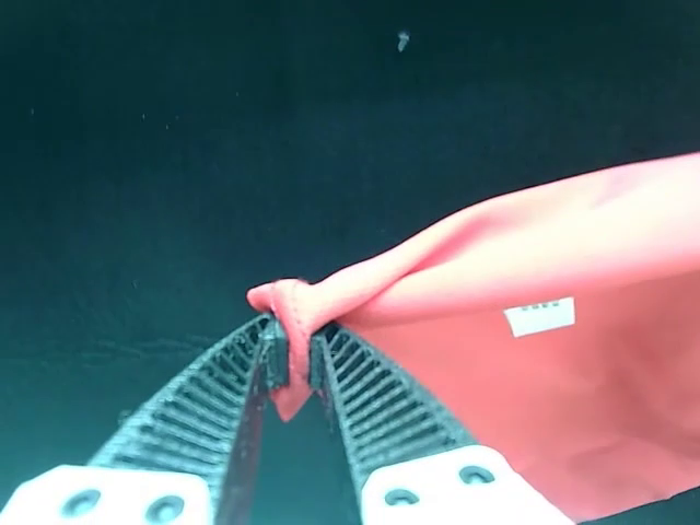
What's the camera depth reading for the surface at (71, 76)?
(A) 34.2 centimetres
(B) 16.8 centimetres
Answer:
A
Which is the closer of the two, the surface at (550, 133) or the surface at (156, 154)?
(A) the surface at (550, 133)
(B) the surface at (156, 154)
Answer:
A
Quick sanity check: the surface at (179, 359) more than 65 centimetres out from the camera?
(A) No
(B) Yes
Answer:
A
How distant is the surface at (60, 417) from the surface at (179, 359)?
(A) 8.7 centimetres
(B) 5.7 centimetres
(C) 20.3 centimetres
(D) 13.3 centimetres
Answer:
A
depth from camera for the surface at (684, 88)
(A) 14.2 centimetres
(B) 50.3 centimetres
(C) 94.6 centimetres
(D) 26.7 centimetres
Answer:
D
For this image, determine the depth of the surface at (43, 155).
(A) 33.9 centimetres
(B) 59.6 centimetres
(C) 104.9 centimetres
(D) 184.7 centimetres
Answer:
A
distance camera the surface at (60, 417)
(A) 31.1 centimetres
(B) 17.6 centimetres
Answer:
A
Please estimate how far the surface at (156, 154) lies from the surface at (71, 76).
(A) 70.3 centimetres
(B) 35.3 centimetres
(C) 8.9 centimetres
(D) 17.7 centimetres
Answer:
C
